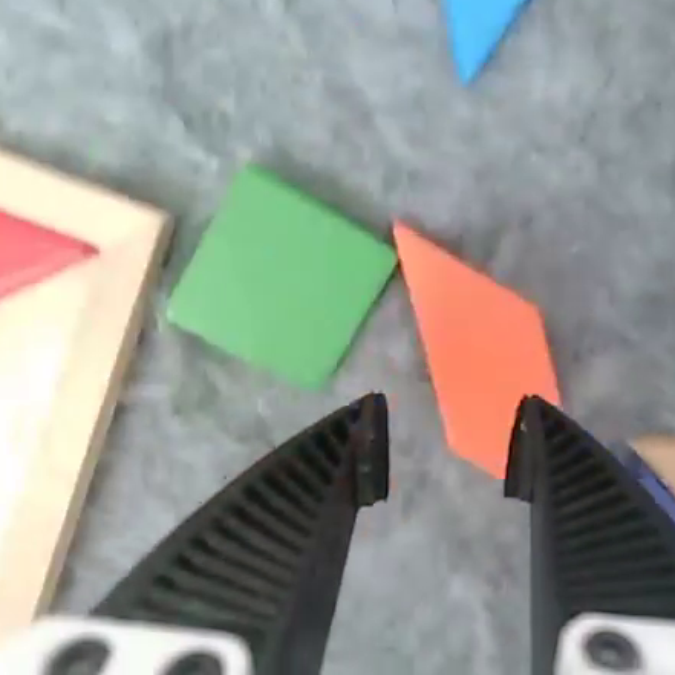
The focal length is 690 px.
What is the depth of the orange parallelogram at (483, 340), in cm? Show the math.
Physical size ≈ 2.6 cm
Opposite edges: (426, 356), (543, 324)
Apparent size = √((543 - 426)² + (356 - 324)²) = 121 px
Depth = focal length · physical size / apparent size = 690 · 2.6 / 121 = 14.8 cm
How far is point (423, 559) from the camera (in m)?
0.160
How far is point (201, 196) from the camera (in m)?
0.147
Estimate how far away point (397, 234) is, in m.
0.144
